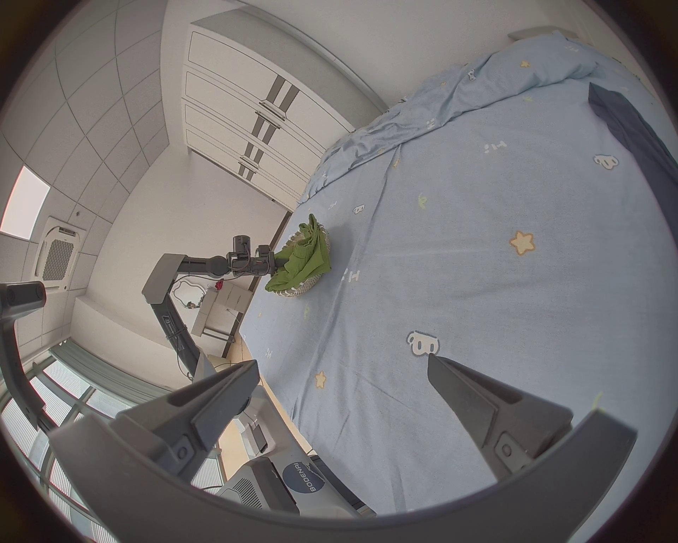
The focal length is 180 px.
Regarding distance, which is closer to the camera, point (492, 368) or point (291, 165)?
point (492, 368)

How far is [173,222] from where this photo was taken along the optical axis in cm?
236.1

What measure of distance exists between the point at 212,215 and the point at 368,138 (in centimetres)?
307.5

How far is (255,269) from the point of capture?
52.0cm

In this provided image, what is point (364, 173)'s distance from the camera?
0.661 m

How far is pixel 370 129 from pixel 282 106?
2.823ft

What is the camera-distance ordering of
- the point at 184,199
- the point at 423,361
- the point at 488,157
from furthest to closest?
the point at 184,199
the point at 488,157
the point at 423,361

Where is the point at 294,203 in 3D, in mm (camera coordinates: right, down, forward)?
(-570, -880, 2245)

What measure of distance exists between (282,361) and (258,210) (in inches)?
126.89

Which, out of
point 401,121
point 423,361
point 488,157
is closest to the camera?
point 423,361

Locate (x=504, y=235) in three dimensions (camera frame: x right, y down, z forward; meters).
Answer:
(0.239, -0.053, 0.203)

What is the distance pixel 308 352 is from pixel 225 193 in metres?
3.438

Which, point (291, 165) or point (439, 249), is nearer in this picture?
point (439, 249)

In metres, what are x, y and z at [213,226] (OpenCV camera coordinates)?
(-2.135, -0.784, 2.697)

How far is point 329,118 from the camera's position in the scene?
1.029m

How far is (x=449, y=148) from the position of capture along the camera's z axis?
1.171 feet

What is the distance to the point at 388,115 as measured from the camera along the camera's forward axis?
27.14 inches

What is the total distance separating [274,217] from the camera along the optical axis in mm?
3248

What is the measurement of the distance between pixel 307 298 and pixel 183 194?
346.2 cm

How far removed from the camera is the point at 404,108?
0.549m

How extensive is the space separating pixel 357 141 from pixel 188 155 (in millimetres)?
3607

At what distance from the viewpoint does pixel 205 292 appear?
2.830m

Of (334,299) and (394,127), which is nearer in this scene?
(334,299)
